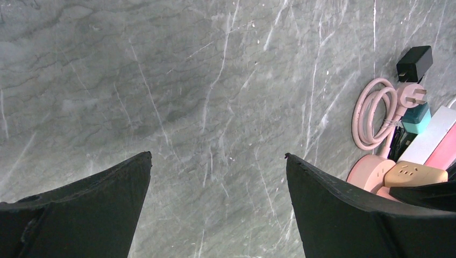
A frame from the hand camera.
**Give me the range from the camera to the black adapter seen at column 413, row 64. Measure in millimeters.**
Roughly 341 mm.

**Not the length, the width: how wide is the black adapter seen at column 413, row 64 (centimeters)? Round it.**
It measures about 6 cm.

